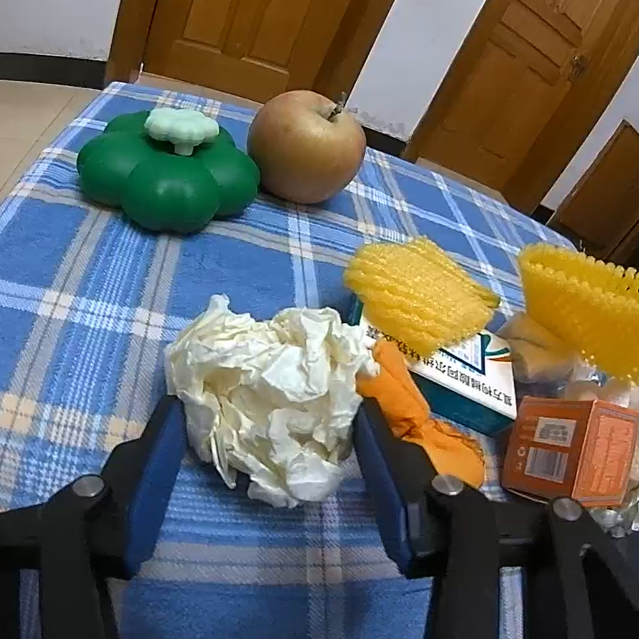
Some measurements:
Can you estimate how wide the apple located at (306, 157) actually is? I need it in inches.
2.6 inches

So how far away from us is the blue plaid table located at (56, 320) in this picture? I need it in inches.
It's 5.5 inches away.

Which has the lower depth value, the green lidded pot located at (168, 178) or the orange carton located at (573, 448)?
The orange carton, by the look of it.

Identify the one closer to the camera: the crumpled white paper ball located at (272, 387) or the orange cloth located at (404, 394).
Pretty sure it's the crumpled white paper ball.

